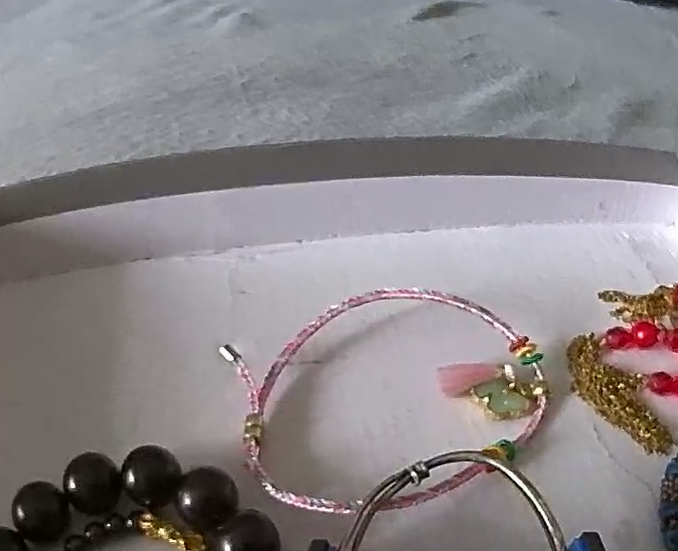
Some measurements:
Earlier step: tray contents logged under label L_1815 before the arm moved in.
Question: Compute the norm of the vector from the spot at pixel <398, 319> to the shallow white tray seen at <299, 214>.
Answer: about 2.0 in

Question: What is the depth separation between the spot at pixel <398, 319> and the spot at pixel <210, 18>, the farther of the two?
Answer: about 9.9 in

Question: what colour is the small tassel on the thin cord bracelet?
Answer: The tassel is pink.

Question: How far does the camera sit from the spot at pixel <518, 476>?
Answer: about 5.2 in

Question: From this vantage point, how far off is the shallow white tray seen at <299, 214>?
Answer: about 8.0 in

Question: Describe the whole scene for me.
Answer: Several pieces of jewellery are laid out in a shallow white tray or box, which sits on a pale, wrinkled surface. A thin pink cord bracelet with a tassel and a green charm is near the middle, with large dark beads at lower left and a silver-toned wire loop at the bottom. Red beads and gold-coloured beaded pieces are at the right edge.

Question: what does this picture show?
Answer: It shows bracelets and other beaded jewellery lying in a shallow white tray.

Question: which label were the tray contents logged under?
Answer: L_1815

